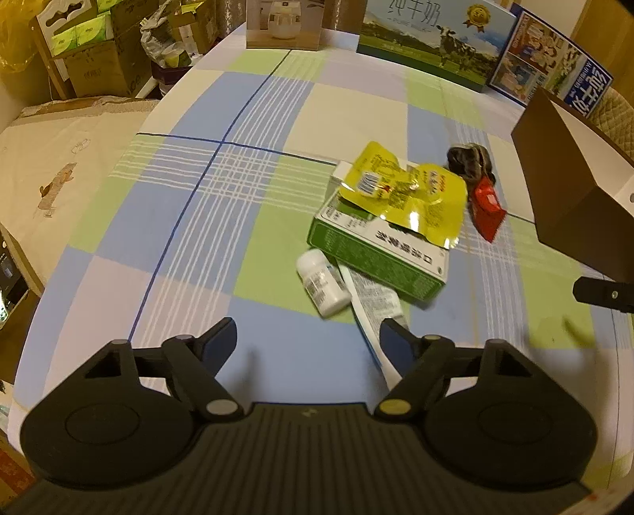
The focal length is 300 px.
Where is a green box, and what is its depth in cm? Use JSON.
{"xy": [401, 260], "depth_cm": 21.5}
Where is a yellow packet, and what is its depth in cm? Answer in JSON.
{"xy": [423, 199], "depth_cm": 23.7}
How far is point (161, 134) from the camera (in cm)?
31.9
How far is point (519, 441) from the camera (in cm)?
4.0
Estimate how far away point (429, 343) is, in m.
0.098
